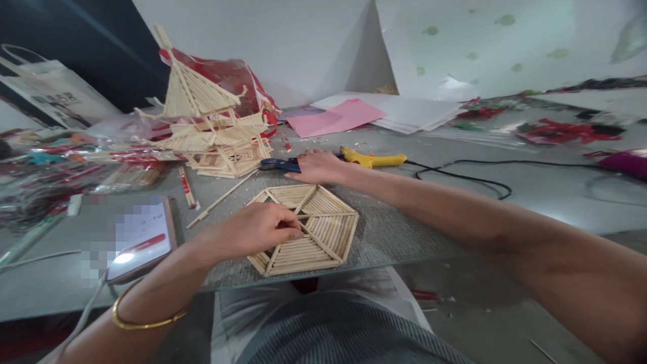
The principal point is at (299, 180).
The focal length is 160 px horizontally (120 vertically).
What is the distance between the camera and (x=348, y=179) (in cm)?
23.5

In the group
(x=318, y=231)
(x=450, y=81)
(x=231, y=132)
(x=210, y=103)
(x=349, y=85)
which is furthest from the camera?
(x=349, y=85)

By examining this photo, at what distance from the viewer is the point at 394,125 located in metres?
0.464

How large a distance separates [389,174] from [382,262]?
0.145 m

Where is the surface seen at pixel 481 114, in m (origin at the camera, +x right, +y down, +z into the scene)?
(0.561, -0.269, 0.490)

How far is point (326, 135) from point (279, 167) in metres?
0.246

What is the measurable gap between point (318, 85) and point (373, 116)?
0.466m

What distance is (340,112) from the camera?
1.951 ft

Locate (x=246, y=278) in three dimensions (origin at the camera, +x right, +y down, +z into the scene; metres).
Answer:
(-0.062, 0.153, 0.188)

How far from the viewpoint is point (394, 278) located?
36.9cm

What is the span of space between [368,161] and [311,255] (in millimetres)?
251

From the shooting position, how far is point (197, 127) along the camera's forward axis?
1.157 ft

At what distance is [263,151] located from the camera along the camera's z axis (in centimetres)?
36.9

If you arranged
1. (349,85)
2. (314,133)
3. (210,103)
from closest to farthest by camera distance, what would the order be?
(210,103), (314,133), (349,85)

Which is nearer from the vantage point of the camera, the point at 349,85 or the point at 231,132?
the point at 231,132

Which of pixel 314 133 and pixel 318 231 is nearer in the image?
pixel 318 231

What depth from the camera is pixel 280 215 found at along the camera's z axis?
0.597 ft

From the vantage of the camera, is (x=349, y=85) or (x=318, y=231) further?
(x=349, y=85)

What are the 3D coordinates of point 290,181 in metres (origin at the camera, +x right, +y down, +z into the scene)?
(-0.018, 0.001, 0.328)

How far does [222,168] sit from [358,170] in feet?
0.847

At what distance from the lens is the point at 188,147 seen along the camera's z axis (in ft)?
0.945

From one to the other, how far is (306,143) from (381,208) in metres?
0.310

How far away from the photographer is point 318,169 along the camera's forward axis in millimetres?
267
